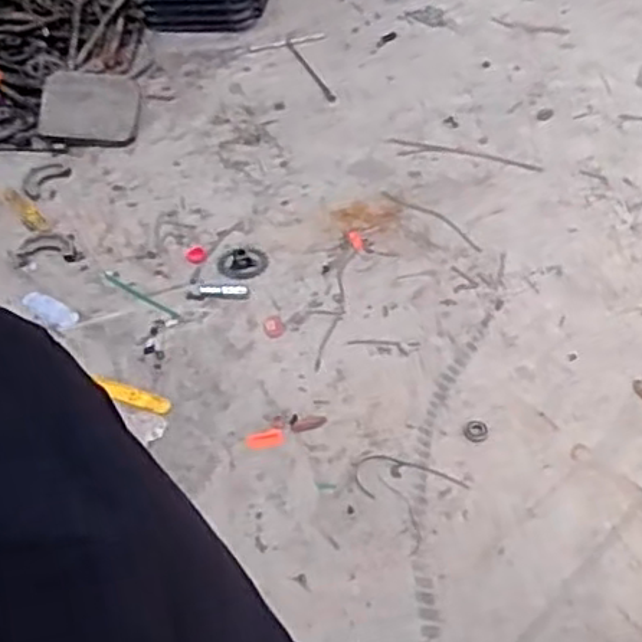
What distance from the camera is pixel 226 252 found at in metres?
1.460

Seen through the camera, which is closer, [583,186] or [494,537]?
[494,537]

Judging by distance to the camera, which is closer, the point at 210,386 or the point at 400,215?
the point at 210,386

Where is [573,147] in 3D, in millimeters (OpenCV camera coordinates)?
(512, -352, 1685)

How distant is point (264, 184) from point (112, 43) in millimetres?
577

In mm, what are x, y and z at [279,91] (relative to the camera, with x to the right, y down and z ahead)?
(-84, -481, 1804)

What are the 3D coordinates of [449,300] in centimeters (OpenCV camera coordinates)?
(21.4, -3.5, 138.5)

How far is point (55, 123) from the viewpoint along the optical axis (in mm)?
1666

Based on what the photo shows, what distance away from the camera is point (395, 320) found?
4.473 feet

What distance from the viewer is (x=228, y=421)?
48.32 inches

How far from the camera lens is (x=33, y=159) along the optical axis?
1648mm

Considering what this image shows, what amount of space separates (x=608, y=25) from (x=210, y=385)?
4.592 feet

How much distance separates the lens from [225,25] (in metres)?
1.957

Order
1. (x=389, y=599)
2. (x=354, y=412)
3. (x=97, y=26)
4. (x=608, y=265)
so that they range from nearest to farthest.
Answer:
(x=389, y=599), (x=354, y=412), (x=608, y=265), (x=97, y=26)

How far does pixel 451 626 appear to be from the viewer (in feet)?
3.303

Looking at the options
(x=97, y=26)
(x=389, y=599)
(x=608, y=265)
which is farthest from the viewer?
(x=97, y=26)

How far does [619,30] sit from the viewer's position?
6.564 feet

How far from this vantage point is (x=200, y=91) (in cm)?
181.2

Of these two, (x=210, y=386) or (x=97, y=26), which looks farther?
(x=97, y=26)

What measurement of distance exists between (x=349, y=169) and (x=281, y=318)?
0.409m

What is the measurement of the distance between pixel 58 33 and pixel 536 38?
107.2 centimetres

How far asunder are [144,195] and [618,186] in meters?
0.897

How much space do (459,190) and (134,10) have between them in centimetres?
88.8
